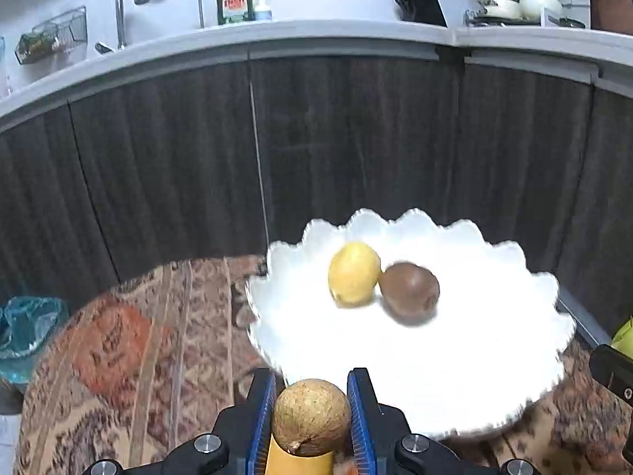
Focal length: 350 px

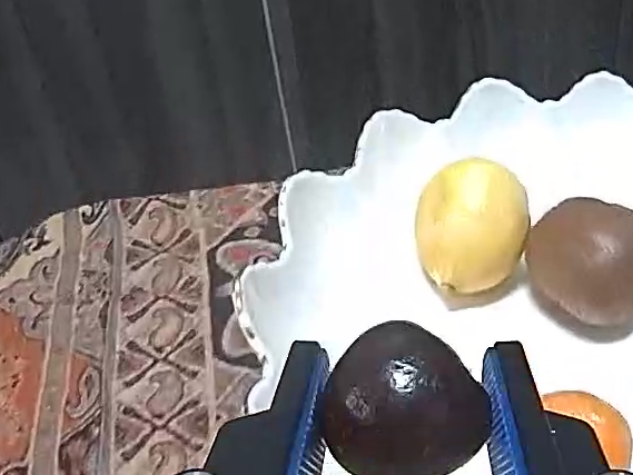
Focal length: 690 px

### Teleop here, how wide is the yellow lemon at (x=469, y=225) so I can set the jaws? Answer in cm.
I'd estimate 5.2 cm.

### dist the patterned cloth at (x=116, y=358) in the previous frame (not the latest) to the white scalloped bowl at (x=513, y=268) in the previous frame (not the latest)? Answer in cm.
That's roughly 41.7 cm.

